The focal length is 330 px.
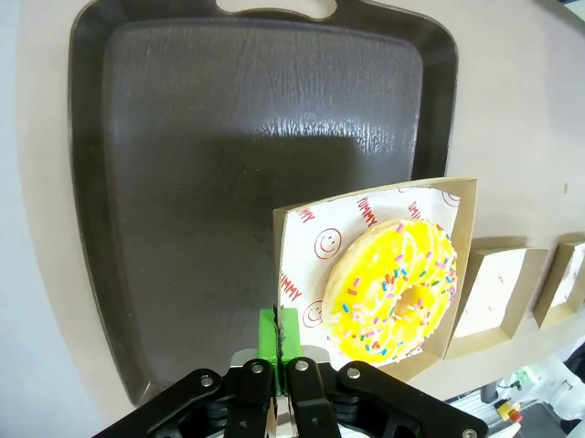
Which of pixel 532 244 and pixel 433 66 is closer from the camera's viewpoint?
pixel 433 66

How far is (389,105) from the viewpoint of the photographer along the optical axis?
0.252 meters

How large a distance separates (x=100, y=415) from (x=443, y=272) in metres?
0.413

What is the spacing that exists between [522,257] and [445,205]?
0.858 ft

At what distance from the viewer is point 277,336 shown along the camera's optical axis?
12.4 centimetres

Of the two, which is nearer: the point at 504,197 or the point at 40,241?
the point at 40,241

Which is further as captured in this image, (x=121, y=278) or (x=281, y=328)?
(x=121, y=278)

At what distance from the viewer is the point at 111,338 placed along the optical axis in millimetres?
269

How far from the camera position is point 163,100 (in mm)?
219

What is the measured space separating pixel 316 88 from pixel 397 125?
7.6cm

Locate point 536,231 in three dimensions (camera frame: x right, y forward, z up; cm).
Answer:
(32.9, 35.1, -0.7)

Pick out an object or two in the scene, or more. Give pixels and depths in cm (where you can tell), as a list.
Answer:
- yellow donut (395, 287): 16.5 cm
- cardboard box (462, 265)

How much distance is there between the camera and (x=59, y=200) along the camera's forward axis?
0.740ft

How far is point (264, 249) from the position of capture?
0.914 ft

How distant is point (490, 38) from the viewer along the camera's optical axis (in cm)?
24.6

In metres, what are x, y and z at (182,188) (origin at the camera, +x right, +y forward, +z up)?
(-0.080, 0.246, 0.029)

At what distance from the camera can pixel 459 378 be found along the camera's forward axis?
432 mm

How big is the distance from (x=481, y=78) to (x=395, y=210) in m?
0.205
